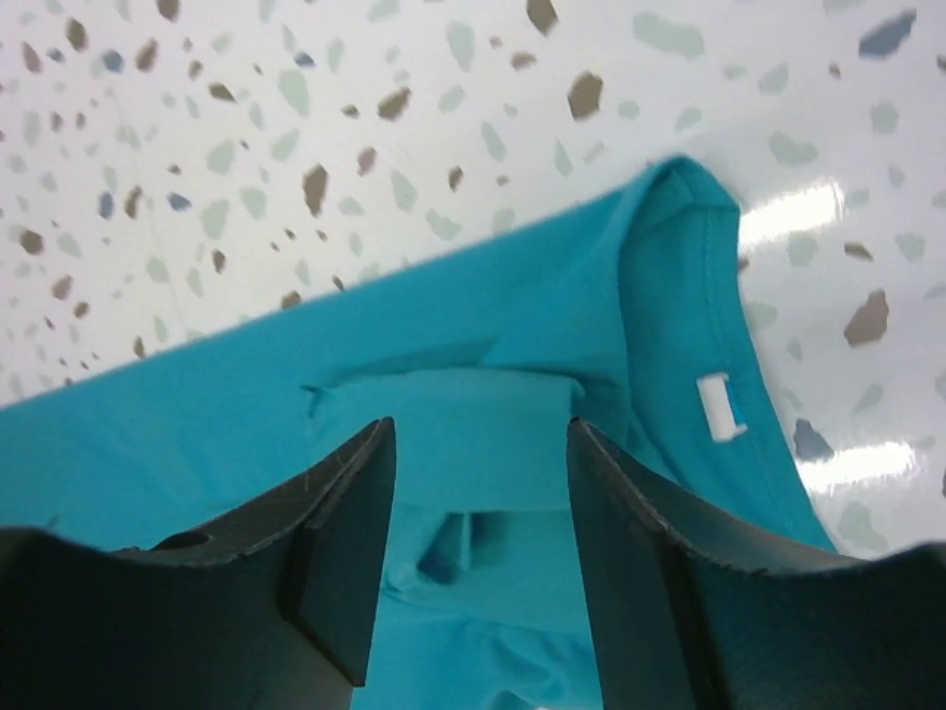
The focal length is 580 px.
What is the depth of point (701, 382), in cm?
24.1
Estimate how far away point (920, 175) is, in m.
0.212
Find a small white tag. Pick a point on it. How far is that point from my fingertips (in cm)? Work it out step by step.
Where the fingertips would meet: at (479, 434), depth ≈ 14.9 cm
Small white tag: at (725, 417), depth ≈ 23.3 cm
Ahead = object depth − fingertip depth = 23.3 − 14.9 = 8.4 cm
Right of the fingertips ≈ 9.8 cm
Down from the fingertips ≈ 0.4 cm
Straight-line distance = √(ahead² + right² + down²) = √(8.4² + 9.8² + 0.4²) = 12.9 cm
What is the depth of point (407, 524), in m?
0.272
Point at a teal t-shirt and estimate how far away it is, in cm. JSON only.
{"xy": [593, 314], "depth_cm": 22.2}
